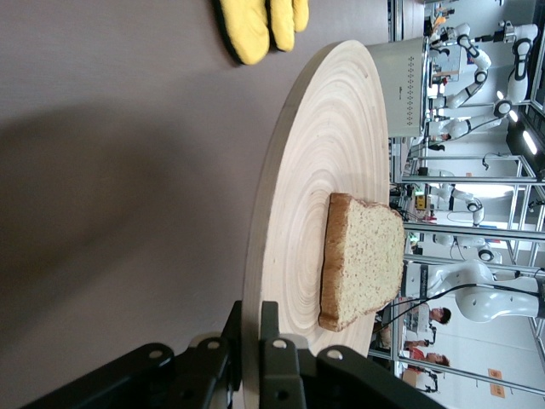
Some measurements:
the surface at (324, 388) depth (from camera)	11 centimeters
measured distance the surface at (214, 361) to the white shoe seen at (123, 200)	not in the image
Euclidean distance the plate seen at (306, 197) to the surface at (174, 34)	19 centimeters
